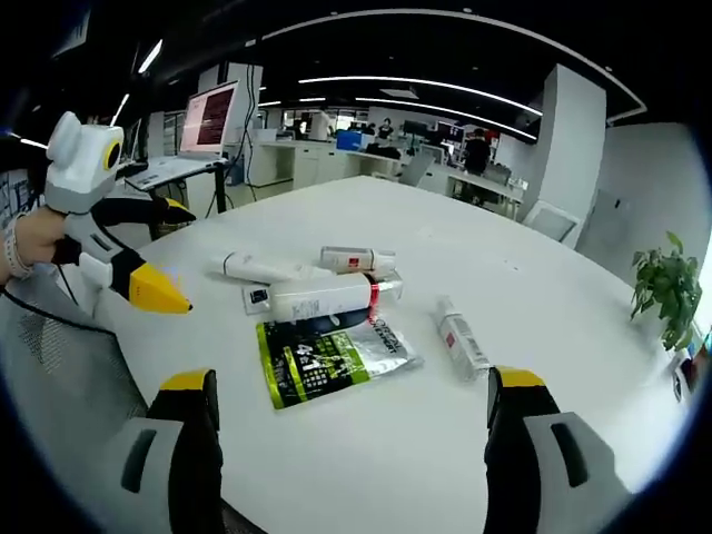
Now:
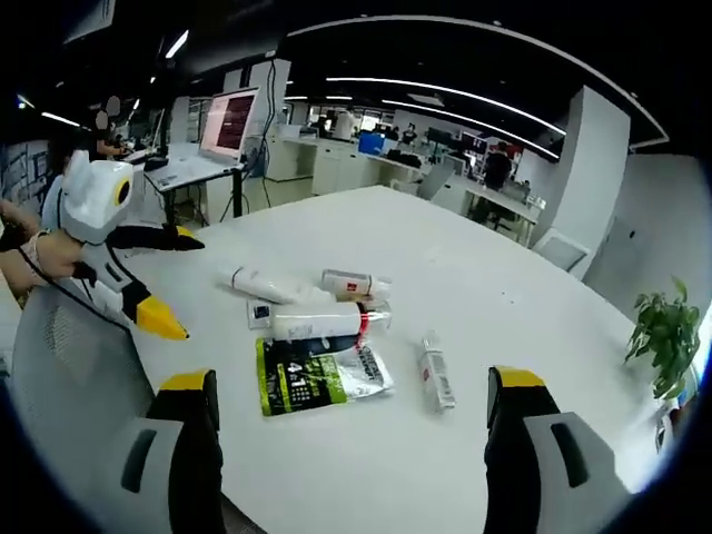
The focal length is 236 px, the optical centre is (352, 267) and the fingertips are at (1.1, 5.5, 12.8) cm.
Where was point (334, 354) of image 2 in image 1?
[346, 330]
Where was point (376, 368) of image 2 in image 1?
[396, 340]
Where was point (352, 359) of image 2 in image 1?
[367, 334]
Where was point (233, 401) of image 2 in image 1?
[235, 396]
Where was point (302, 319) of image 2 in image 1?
[306, 295]
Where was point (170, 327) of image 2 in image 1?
[170, 297]
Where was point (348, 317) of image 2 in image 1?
[358, 288]
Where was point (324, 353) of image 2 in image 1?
[335, 330]
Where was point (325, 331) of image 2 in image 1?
[333, 306]
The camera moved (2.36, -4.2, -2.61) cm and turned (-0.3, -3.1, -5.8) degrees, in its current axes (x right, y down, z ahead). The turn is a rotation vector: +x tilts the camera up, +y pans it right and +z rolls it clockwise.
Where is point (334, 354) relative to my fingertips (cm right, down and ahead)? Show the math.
Same point in image 1: (346, 330)
Lens distortion: too large to triangulate
Depth ~ 29.0 cm
Right of the camera ~ -2.3 cm
Down from the camera ~ 11.3 cm
From the fingertips = (right, down, depth) - fingertips = (-2.3, 11.3, 29.0) - (1.1, 5.5, 12.8) = (-3.4, 5.8, 16.2) cm
Is that point where the fingertips would close? no
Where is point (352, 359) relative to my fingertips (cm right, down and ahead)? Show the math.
Same point in image 1: (367, 334)
Lens distortion: too large to triangulate
Depth ~ 28.7 cm
Right of the camera ~ 0.0 cm
Down from the camera ~ 11.9 cm
From the fingertips = (right, down, depth) - fingertips = (0.0, 11.9, 28.7) - (1.1, 5.5, 12.8) = (-1.1, 6.4, 15.9) cm
Is that point where the fingertips would close? no
